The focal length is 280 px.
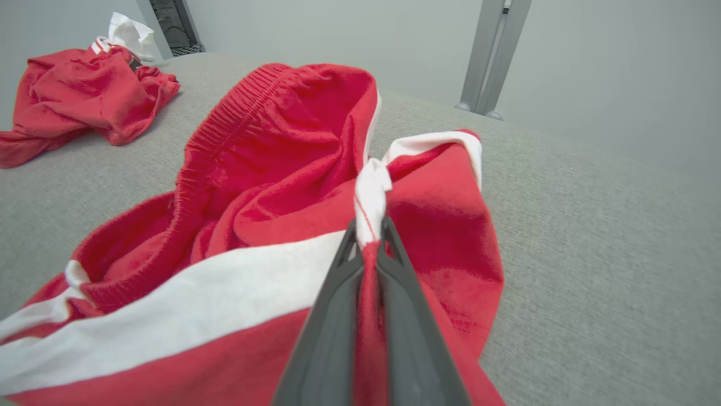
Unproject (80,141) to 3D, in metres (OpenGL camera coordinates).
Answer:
(-0.304, 0.065, -0.290)

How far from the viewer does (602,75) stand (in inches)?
17.47

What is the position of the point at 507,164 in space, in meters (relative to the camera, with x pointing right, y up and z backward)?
(0.130, 0.032, -0.245)

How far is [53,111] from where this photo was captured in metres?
0.27

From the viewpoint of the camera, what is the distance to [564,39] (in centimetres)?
44.5

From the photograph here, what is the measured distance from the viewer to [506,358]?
136 millimetres

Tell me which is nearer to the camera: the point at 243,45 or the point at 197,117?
the point at 197,117

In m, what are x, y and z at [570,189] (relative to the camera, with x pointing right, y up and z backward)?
(0.171, 0.010, -0.224)

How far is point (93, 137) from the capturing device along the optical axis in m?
0.29

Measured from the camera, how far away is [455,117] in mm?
314

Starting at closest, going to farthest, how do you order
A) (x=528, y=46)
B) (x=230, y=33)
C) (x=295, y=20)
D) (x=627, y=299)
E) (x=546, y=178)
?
(x=627, y=299), (x=546, y=178), (x=528, y=46), (x=295, y=20), (x=230, y=33)

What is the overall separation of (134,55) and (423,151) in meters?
0.44

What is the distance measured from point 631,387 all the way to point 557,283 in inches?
2.23

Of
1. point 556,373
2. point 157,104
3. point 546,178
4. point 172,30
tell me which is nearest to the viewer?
point 556,373

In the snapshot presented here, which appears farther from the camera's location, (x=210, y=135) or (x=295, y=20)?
(x=295, y=20)

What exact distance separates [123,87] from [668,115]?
75.3 centimetres

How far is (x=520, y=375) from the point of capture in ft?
0.43

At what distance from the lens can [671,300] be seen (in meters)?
0.16

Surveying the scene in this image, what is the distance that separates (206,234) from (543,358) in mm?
187

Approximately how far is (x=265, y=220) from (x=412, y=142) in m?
0.09

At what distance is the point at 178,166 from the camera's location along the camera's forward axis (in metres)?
0.25

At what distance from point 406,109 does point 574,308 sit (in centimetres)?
24.7
